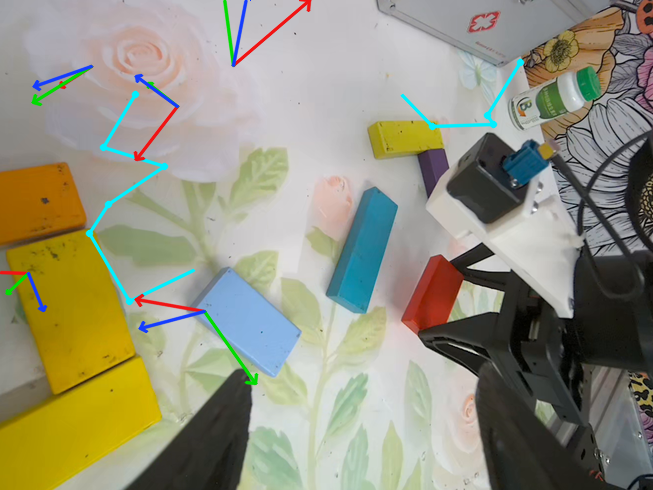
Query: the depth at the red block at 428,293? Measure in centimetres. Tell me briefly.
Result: Depth: 26.2 centimeters.
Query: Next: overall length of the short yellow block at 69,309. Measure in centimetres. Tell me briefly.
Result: Probably 5.9 centimeters.
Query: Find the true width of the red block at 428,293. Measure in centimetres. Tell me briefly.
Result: Just about 3.5 centimeters.
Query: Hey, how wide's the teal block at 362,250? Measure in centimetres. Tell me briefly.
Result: Probably around 3.3 centimeters.
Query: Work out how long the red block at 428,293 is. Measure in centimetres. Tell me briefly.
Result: 6.1 centimeters or so.
